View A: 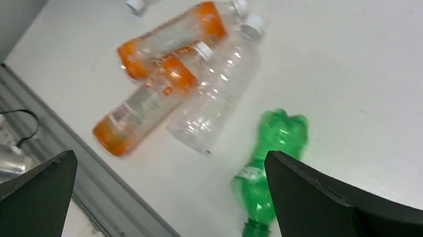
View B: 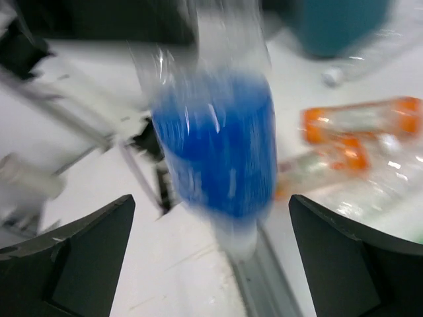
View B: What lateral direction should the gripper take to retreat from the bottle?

left

